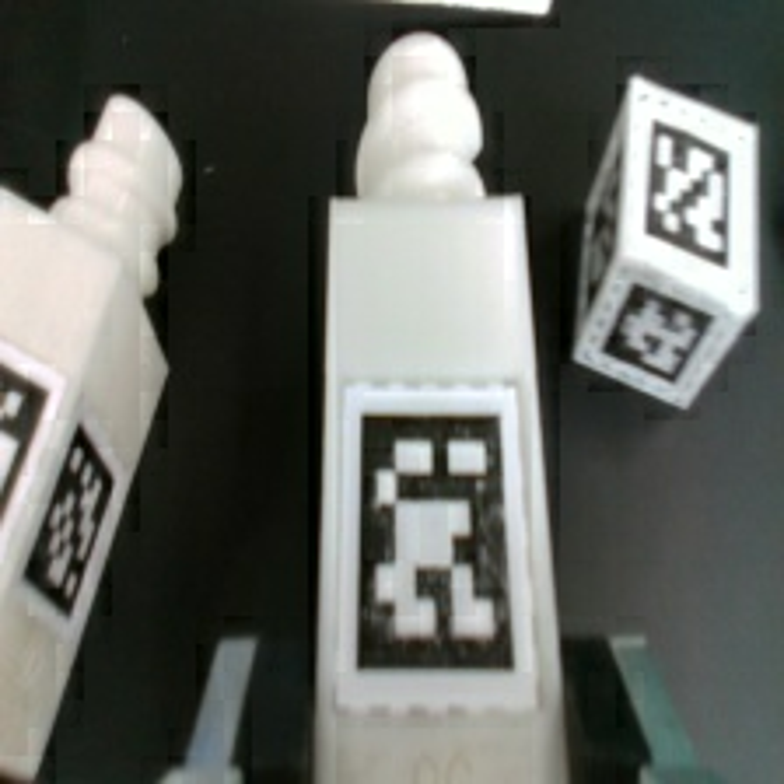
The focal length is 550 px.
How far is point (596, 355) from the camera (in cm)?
14.8
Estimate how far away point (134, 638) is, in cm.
12.9
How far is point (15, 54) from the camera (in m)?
0.169
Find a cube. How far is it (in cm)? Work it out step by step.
Location: (666, 239)
Edge pixels: (585, 216), (757, 276)
Size in the image = √((757 − 585)² + (276 − 216)²) = 182 px
True size ≈ 4.4 cm
Depth = focal length × true size ÷ size in the image = 550 × 4.4 ÷ 182 = 13.3 cm
